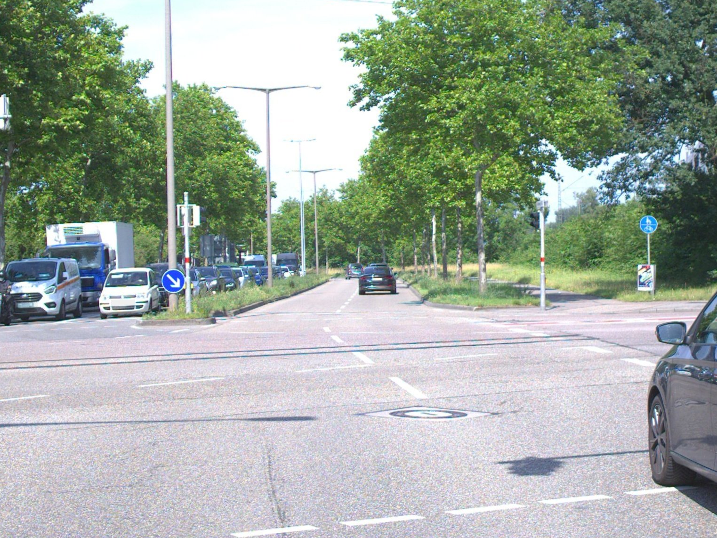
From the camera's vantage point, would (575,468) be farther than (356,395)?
No

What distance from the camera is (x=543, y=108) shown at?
5309 cm

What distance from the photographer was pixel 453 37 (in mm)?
55446

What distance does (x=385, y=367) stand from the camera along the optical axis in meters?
21.4

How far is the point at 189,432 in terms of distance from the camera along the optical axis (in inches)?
530

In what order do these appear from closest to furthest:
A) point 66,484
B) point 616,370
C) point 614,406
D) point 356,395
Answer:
point 66,484
point 614,406
point 356,395
point 616,370

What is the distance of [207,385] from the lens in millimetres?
18457

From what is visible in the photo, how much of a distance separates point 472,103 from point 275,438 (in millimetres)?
47220

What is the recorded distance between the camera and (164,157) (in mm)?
75938

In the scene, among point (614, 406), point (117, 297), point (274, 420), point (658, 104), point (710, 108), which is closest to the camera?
point (274, 420)

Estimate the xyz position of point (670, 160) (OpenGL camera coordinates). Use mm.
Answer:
(12208, 4228, -63031)

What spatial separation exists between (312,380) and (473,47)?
3809 cm

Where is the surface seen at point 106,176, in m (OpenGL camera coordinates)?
(-11.94, 4.34, -76.54)

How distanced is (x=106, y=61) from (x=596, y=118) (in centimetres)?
1825

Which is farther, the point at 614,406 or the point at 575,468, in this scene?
the point at 614,406

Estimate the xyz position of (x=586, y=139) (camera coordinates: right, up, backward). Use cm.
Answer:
(780, 442, -5515)

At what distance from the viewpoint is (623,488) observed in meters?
10.2

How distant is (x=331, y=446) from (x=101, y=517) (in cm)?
339

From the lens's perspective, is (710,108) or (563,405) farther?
(710,108)

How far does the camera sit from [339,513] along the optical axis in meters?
9.32

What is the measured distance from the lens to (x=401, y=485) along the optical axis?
1042 centimetres

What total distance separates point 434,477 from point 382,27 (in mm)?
47798

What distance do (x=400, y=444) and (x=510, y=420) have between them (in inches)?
83.9
